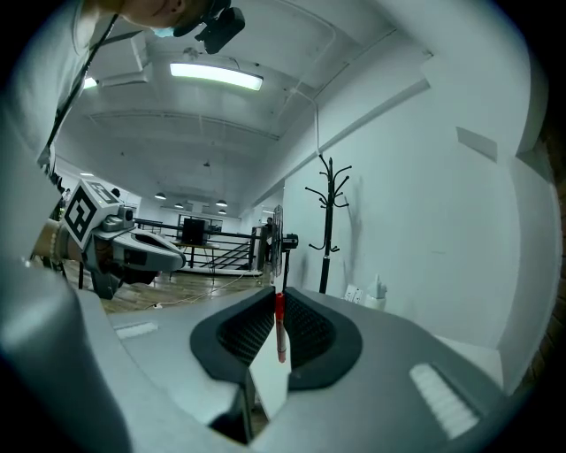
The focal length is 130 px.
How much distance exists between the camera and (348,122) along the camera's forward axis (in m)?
1.01

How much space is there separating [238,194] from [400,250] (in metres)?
5.54

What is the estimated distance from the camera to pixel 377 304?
383 millimetres

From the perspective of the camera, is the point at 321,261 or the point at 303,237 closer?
the point at 321,261

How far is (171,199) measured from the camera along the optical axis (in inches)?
190.34

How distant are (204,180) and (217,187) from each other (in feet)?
1.98

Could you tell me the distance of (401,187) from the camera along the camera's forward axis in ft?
2.07

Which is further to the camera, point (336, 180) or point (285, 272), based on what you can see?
point (285, 272)

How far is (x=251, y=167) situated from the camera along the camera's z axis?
4.13 meters

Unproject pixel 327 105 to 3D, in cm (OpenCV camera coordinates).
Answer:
(58.4, -143.3, 129.7)

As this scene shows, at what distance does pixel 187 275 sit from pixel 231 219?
9.400 ft

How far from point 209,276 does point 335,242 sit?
9.153ft

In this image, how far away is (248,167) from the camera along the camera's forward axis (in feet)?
13.58

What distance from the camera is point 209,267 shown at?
9.431 ft

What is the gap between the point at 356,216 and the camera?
3.077 ft

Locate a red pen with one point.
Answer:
(279,326)

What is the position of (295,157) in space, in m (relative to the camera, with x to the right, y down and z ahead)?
(0.234, -0.988, 1.929)

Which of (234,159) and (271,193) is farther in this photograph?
(234,159)
